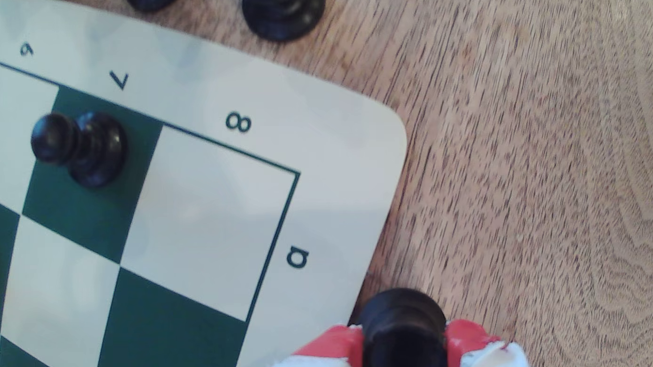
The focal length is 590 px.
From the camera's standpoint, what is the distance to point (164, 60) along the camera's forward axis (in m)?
0.14

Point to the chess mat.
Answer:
[347, 162]

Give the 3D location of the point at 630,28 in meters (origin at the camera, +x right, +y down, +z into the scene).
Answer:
(0.079, -0.043, 0.131)

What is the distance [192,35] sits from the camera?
0.14 metres

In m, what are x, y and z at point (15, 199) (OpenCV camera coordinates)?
(-0.089, 0.002, 0.139)

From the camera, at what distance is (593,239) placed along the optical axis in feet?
0.42

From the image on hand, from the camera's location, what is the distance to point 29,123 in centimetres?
14.0

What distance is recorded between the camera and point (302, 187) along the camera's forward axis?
133 mm

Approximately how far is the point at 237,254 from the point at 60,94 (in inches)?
2.68

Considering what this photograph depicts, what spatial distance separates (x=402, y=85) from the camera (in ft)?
0.44

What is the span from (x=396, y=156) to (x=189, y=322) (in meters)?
0.06

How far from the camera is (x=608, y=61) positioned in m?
0.13

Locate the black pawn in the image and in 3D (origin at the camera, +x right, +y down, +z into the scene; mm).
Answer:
[404,347], at (15, 32, 108)

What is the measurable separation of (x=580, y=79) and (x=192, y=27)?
9.8 centimetres

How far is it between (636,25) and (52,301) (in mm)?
174

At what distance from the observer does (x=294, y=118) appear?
0.13 metres
